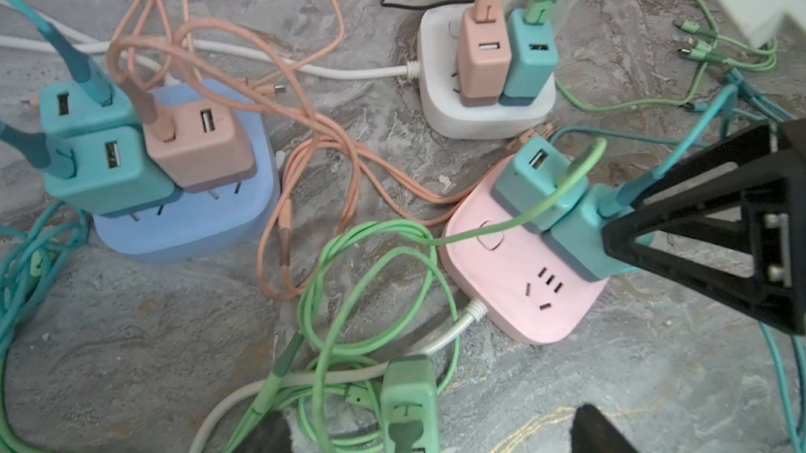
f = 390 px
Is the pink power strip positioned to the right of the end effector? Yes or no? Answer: yes
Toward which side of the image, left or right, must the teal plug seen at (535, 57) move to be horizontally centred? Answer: left
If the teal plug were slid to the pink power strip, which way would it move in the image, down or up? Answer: down
